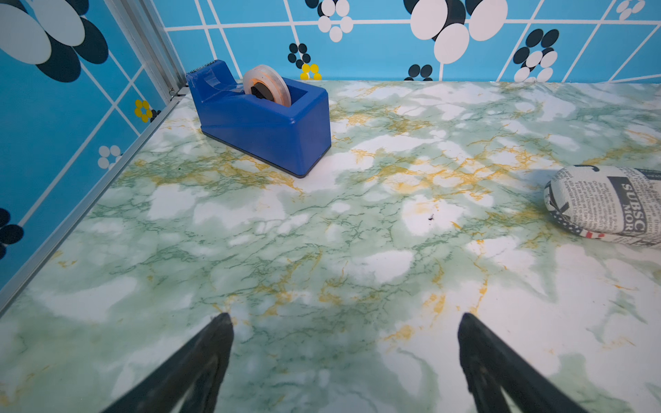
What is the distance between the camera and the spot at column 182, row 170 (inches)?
Maybe 10.6 inches.

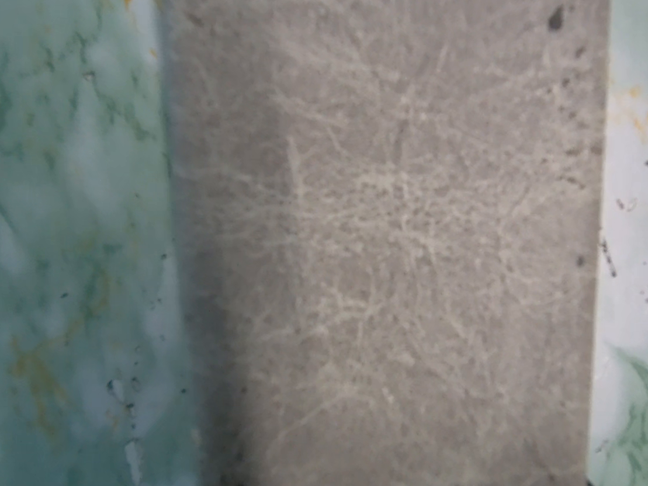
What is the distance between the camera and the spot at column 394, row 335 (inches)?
Maybe 2.3 inches.

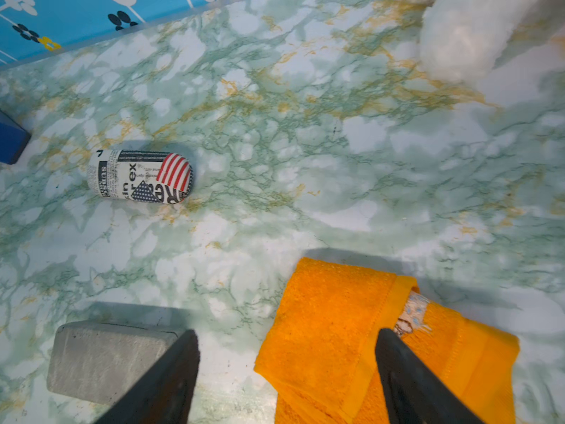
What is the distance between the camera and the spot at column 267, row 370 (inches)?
Maybe 8.5 inches.

